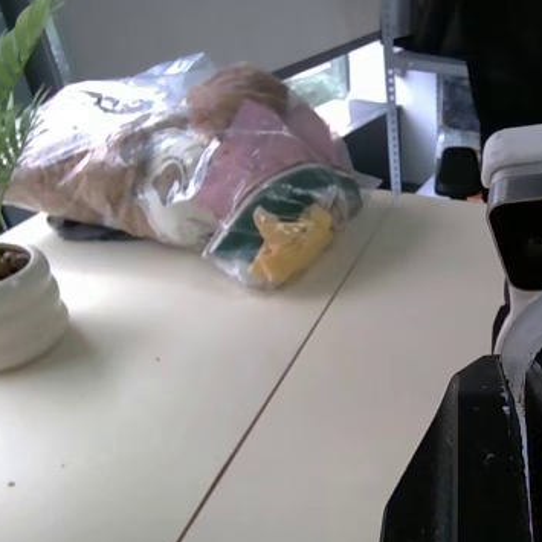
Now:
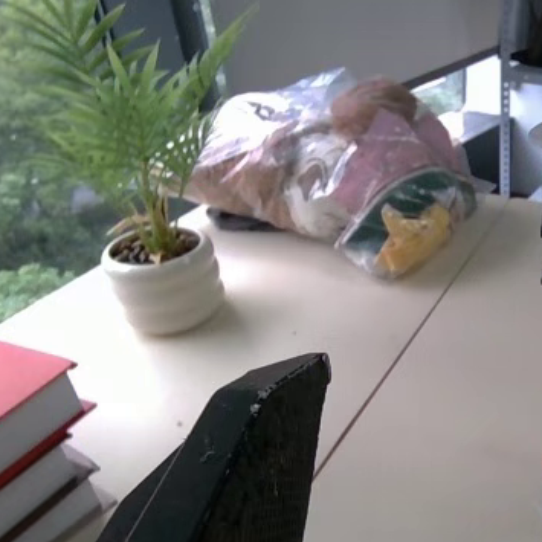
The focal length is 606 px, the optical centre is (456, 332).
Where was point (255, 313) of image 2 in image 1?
[109, 339]
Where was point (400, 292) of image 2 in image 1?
[280, 303]
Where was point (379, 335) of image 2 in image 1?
[257, 355]
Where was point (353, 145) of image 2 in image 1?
[215, 141]
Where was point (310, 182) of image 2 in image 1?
[168, 184]
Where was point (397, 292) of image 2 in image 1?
[277, 304]
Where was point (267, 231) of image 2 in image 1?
[123, 240]
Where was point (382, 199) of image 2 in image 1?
[253, 201]
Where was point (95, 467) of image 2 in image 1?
out of view
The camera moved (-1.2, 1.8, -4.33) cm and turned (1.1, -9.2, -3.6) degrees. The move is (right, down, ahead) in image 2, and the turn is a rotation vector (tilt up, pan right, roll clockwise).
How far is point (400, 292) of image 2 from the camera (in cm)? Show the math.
In image 1: (280, 303)
Lens distortion: small
With the camera's turn undone = (280, 303) rotated by (-1.1, 9.2, 3.6) degrees = (383, 308)
Parallax in x = 383 - 400 = -17 px
Pixels from centre = 383 - 456 = -73 px
Depth = (focal length × move right - pixels from centre × move ahead) / parallax = (606 × (-1.2) - (-73) × (-4.33)) / (-17) = (-727.2 - 316.09) / (-17) = -1043.29 / (-17) = 61.4 cm
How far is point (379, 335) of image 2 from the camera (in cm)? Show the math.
In image 1: (257, 355)
Lens distortion: small
With the camera's turn undone = (257, 355) rotated by (-1.1, 9.2, 3.6) degrees = (359, 356)
Parallax in y = 356 - 335 = 21 px
Pixels from centre = 356 - 332 = 24 px
Depth = (focal length × move down - pixels from centre × move ahead) / parallax = (606 × 1.8 - 24 × (-4.33)) / 21 = (1090.8 - (-103.92)) / 21 = 1194.72 / 21 = 56.9 cm
